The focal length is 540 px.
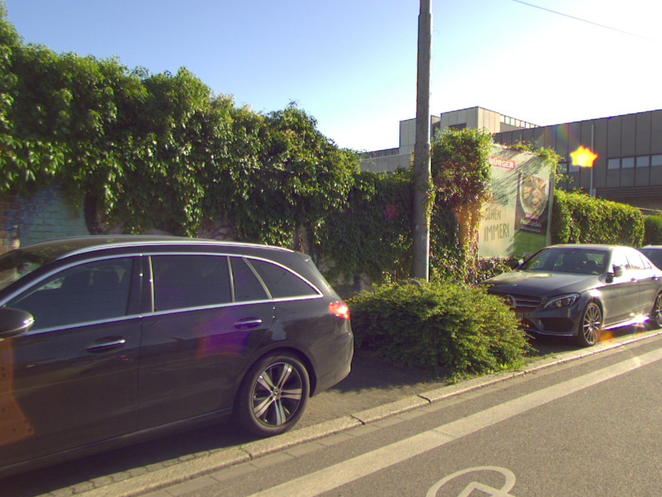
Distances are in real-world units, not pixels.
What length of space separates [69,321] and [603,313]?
7157 millimetres

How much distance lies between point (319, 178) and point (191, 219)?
244 cm

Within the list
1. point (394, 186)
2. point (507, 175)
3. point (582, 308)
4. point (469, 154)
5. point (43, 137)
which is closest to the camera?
point (43, 137)

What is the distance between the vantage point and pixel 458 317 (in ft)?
20.5

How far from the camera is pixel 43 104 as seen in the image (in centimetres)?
655

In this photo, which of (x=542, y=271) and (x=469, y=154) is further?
(x=469, y=154)

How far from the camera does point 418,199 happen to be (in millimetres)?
10619

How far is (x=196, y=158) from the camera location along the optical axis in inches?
297

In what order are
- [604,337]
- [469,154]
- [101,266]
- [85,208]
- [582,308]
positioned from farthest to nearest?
[469,154] > [604,337] > [582,308] > [85,208] > [101,266]

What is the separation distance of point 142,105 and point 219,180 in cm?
150

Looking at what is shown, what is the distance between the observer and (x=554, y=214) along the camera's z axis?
15128 millimetres

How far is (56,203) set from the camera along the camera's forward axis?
654 centimetres

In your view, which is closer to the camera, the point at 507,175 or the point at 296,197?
the point at 296,197

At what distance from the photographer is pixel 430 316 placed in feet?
20.9

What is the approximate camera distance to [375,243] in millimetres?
10365

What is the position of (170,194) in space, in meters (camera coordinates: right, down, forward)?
(-2.23, -0.71, 7.39)

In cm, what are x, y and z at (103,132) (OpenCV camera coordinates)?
(-288, -140, 673)

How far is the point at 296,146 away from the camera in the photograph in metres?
8.87

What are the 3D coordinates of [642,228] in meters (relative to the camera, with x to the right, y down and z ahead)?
(10.57, -0.68, 18.82)

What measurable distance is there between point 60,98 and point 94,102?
39 centimetres

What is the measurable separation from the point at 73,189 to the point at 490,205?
953 centimetres

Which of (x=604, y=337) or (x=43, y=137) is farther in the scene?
(x=604, y=337)

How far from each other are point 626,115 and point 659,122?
3.06m
